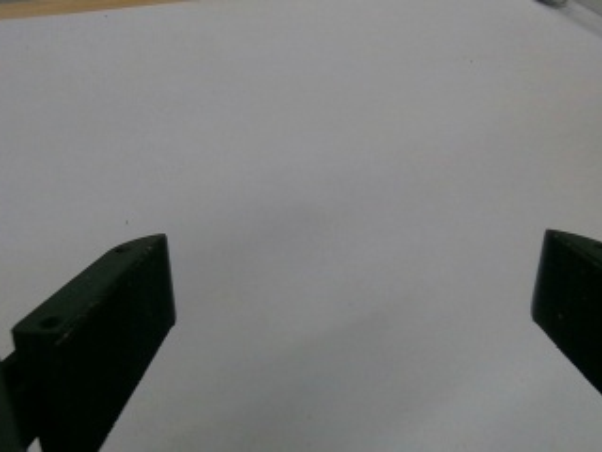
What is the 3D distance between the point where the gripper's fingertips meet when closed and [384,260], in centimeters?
8.7

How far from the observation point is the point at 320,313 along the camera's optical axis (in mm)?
176

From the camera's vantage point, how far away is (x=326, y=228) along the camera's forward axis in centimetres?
20.7

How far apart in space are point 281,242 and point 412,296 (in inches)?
2.63

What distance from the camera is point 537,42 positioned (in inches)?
14.29

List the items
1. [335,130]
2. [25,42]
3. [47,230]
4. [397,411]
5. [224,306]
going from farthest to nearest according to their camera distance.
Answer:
[25,42] → [335,130] → [47,230] → [224,306] → [397,411]

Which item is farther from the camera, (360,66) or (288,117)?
(360,66)

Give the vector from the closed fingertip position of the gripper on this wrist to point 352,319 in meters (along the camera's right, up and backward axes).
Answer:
(0.010, -0.032, -0.061)

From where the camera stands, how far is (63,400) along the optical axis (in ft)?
0.205

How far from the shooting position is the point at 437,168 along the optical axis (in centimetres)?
24.1

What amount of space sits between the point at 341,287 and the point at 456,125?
15.5cm

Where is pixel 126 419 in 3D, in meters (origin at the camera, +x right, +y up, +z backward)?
(-0.062, -0.068, -0.145)

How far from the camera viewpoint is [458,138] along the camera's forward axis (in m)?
0.262

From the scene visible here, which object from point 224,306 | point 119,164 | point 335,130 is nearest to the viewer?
point 224,306

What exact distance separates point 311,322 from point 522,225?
0.419 feet

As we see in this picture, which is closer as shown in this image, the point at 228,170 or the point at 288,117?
the point at 228,170

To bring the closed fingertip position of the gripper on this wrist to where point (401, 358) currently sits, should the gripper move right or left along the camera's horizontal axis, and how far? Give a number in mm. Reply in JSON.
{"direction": "right", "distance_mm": 28}

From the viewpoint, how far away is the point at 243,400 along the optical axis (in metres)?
0.151

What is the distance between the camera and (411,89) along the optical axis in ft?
0.977

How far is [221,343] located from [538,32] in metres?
0.405

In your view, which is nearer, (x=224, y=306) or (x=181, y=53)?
(x=224, y=306)

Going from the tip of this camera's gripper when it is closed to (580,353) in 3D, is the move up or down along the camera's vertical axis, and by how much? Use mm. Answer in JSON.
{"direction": "down", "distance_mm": 19}

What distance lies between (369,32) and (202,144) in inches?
7.96

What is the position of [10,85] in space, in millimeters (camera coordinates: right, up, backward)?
(-196, 95, -278)

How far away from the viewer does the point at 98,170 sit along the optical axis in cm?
22.8

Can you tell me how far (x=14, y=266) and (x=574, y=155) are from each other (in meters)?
0.318

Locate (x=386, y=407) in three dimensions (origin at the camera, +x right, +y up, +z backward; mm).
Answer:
(32, -68, -151)
